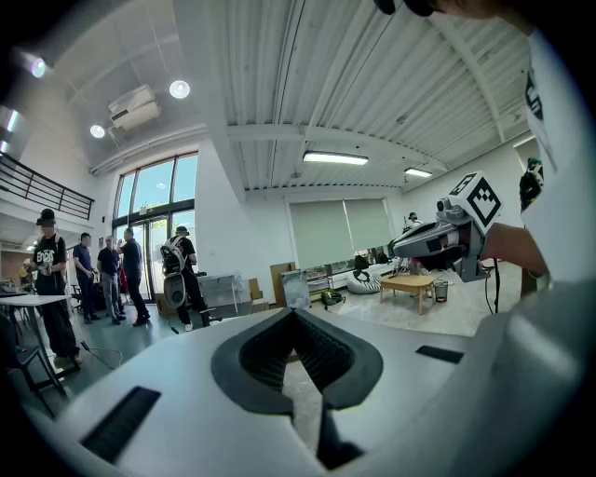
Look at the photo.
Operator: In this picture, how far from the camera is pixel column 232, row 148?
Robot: 5.5 ft
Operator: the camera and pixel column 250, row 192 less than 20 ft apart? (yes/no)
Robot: yes
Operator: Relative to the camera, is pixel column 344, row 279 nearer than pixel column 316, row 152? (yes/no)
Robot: no
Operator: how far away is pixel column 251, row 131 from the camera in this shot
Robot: 4.8 ft
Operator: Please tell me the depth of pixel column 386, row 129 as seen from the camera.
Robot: 5.6 ft
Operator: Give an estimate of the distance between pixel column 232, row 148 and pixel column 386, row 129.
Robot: 8.0 ft
